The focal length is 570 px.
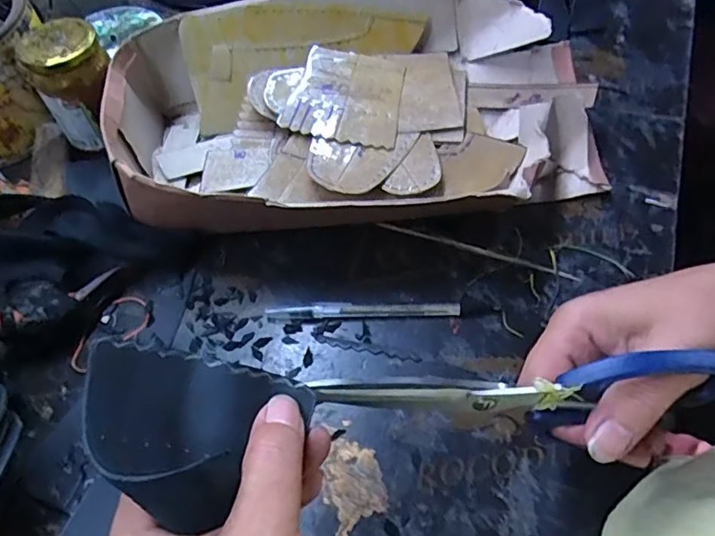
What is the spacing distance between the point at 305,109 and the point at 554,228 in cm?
21.1

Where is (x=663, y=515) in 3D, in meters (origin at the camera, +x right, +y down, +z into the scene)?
(0.147, 0.119, 0.283)

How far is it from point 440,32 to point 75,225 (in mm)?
330

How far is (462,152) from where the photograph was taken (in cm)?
43.5

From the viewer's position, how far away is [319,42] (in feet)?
1.58

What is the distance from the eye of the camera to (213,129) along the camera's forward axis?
0.49 meters

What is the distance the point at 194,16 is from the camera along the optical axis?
0.46m

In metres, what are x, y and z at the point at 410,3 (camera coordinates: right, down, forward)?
(0.044, -0.222, 0.471)

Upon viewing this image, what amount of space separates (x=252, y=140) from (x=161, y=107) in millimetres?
113

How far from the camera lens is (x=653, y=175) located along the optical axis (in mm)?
451

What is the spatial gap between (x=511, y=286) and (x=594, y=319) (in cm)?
12.7

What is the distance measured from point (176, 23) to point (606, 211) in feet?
1.23

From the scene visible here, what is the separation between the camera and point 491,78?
0.47 meters

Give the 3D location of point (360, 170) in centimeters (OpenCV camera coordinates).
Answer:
(0.2, -7.2, 41.4)

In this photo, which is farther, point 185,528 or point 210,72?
point 210,72

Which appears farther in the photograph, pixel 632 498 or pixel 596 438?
pixel 632 498

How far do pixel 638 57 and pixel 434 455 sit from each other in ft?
1.32

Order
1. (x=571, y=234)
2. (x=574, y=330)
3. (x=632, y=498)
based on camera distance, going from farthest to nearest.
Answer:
1. (x=571, y=234)
2. (x=632, y=498)
3. (x=574, y=330)

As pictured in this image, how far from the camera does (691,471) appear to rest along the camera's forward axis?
12.30 inches

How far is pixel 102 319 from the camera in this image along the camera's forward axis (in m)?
0.41

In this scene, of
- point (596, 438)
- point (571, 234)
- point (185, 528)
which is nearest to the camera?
point (185, 528)

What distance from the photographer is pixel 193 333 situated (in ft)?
1.31
